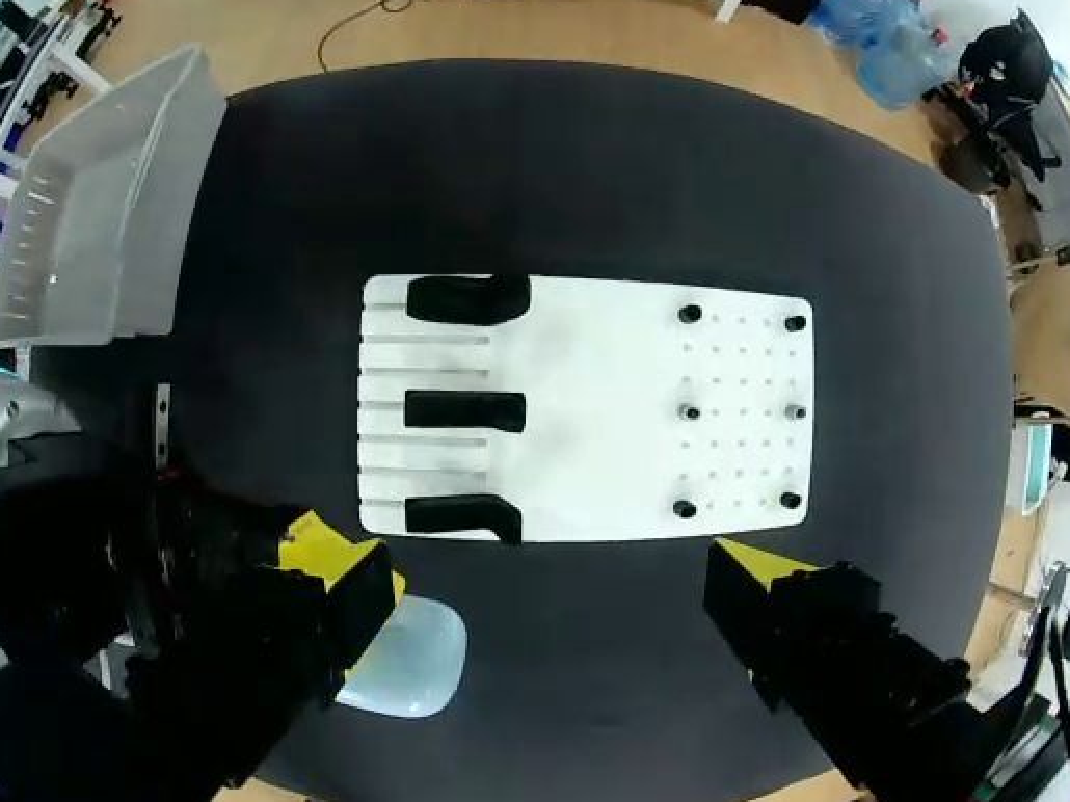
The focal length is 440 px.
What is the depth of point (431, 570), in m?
0.253
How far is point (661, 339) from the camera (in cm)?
26.1
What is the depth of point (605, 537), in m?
0.257
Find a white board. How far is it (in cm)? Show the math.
Position in the image: (601, 356)
Opposite edges: (585, 281), (585, 539)
Size in pixels = 539 - 281 = 258 px
Actual size: about 15.5 cm
Distance from the camera = focal length * actual size / size in pixels = 440 * 15.5 / 258 = 26.4 cm
